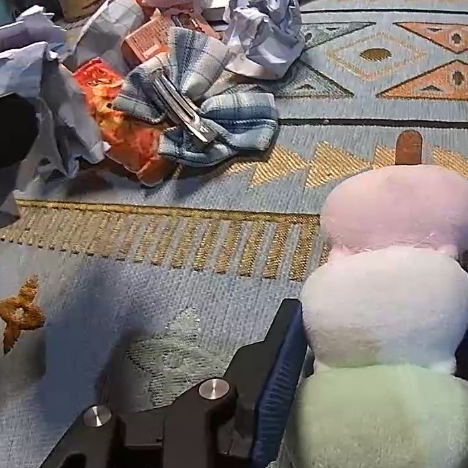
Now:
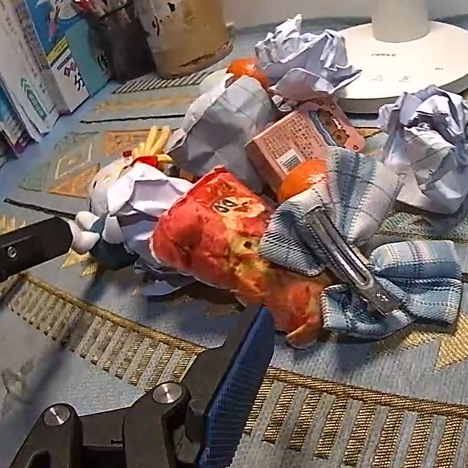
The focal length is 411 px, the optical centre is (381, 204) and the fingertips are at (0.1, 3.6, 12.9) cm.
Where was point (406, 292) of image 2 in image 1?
[228, 130]
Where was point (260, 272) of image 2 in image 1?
[117, 124]
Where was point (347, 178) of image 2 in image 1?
[185, 50]
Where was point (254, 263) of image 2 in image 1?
[113, 118]
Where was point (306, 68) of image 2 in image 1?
out of view
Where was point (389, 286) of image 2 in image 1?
[212, 124]
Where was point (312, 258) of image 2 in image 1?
[155, 109]
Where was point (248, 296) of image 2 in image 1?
[109, 146]
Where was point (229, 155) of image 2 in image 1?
[108, 57]
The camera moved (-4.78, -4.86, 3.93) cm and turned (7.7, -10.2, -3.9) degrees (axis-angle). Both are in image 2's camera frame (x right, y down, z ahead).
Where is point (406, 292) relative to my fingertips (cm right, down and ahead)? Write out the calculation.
In image 1: (228, 130)
Lens distortion: noticeable, but triangulation still works here
With the camera's turn undone = (228, 130) rotated by (-7.7, 10.2, 3.9) degrees = (312, 181)
Parallax in y = 181 - 292 = -111 px
Pixels from centre = 181 - 204 = -23 px
Depth = (focal length × move down - pixels from centre × move ahead) / parallax = (411 × (-4.86) - (-23) × 3.93) / (-111) = (-1997.46 - (-90.39)) / (-111) = -1907.07 / (-111) = 17.2 cm
Right of the camera = (x - centre x) × depth / focal length = (406 - 381) × 17.2 / 411 = 1.0 cm
Down from the camera = (y - centre y) × depth / focal length = (292 - 204) × 17.2 / 411 = 3.7 cm
From the fingertips = (right, down, depth) - fingertips = (1.0, 3.7, 17.2) - (0.1, 3.6, 12.9) = (0.9, 0.1, 4.3) cm
If I closed now, would that point be between the fingertips? no
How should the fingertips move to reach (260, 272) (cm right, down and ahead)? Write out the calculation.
In image 1: (117, 124)
Lens distortion: too large to triangulate
Estimated depth ≈ 15.2 cm
Right of the camera ≈ -4.6 cm
Down from the camera ≈ 2.6 cm
From the fingertips = (right, down, depth) - fingertips = (-4.6, 2.6, 15.2) - (0.1, 3.6, 12.9) = (-4.7, -1.0, 2.3) cm
If I closed now, would that point be between the fingertips? no
